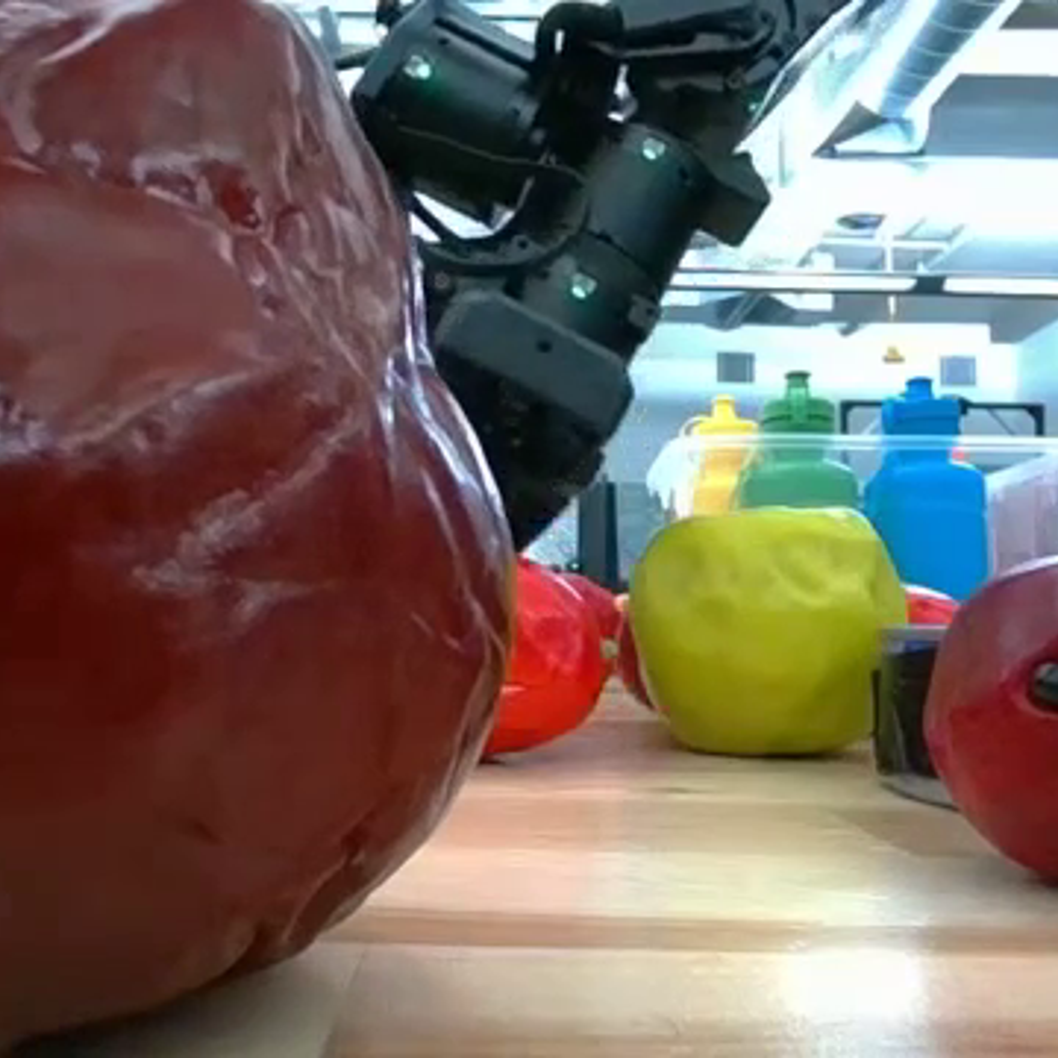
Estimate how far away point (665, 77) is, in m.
0.347
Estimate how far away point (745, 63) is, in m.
0.338
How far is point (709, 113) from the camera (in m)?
0.356
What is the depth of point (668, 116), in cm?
36.5
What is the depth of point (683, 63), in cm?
34.3
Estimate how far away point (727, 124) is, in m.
0.365
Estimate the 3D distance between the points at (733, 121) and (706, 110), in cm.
1.7
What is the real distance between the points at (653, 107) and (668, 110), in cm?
0.8
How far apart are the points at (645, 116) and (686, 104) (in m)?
0.026
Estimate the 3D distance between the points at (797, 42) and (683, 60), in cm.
4.1
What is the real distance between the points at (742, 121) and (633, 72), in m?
0.046
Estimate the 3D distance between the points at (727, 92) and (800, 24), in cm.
3.5
